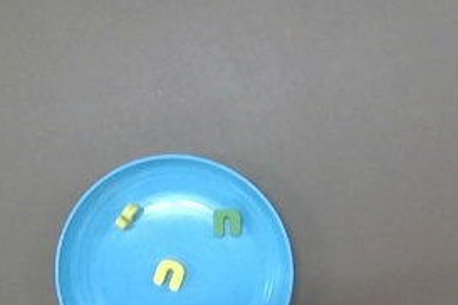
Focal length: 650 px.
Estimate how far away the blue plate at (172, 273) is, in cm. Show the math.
True size ~ 19.7 cm
Edge pixels: (56, 273), (292, 273)
Apparent size = 292 - 56 = 236 px
Distance = focal length * true size / apparent size = 650 * 19.7 / 236 = 54.3 cm
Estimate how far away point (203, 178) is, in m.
0.549
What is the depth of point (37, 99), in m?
0.551
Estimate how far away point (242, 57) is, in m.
0.553
